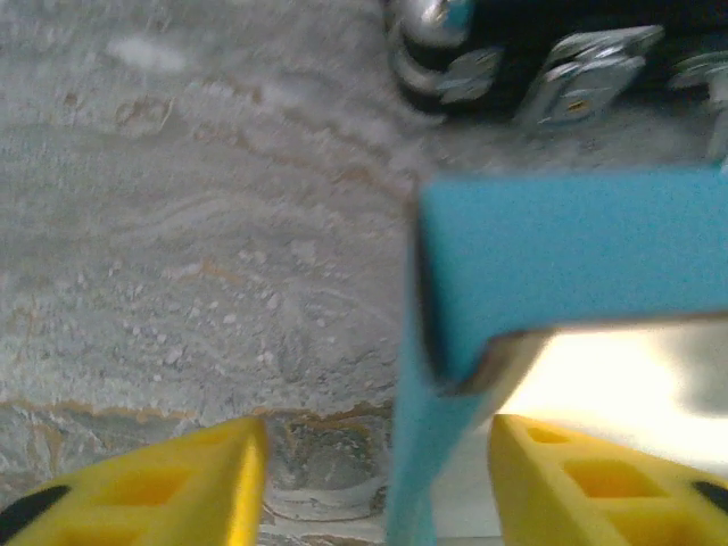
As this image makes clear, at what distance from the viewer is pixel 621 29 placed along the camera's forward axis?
11.4 cm

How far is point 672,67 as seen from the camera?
0.133 m

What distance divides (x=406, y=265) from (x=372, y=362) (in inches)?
1.39

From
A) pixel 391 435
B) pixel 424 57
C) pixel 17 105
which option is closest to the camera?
pixel 424 57

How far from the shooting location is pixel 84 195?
0.543 ft

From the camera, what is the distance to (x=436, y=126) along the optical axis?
0.166 meters

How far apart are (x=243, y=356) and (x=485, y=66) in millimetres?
118

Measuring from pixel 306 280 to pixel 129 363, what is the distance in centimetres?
6.8

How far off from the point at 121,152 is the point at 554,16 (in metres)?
0.153

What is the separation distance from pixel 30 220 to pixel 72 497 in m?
0.143

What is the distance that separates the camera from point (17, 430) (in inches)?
5.92

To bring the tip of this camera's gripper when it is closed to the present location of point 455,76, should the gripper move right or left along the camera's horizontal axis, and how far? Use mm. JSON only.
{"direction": "right", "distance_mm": 23}

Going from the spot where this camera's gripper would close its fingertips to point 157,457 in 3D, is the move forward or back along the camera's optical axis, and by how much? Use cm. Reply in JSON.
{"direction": "back", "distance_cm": 2.0}

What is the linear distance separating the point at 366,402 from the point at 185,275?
3.05 inches

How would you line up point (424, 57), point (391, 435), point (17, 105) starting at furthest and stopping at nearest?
point (17, 105) > point (391, 435) > point (424, 57)

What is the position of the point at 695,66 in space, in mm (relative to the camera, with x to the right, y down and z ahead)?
(97, -62, 132)

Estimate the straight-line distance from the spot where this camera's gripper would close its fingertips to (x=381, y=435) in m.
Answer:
0.056

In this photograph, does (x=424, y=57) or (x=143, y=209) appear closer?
(x=424, y=57)

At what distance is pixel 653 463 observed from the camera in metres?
0.068

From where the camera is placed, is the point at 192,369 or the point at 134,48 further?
the point at 134,48

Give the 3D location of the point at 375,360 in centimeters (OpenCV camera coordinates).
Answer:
(0.2, 2.9, 15.1)

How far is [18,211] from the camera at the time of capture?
16.5cm

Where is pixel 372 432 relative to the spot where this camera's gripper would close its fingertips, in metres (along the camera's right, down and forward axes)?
(0.000, 0.017, 0.054)

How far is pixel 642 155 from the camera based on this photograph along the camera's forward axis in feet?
0.528

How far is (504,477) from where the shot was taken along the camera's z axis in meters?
0.084

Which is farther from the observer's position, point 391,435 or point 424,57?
point 391,435

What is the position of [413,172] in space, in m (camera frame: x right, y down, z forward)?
(0.016, -0.037, 0.163)
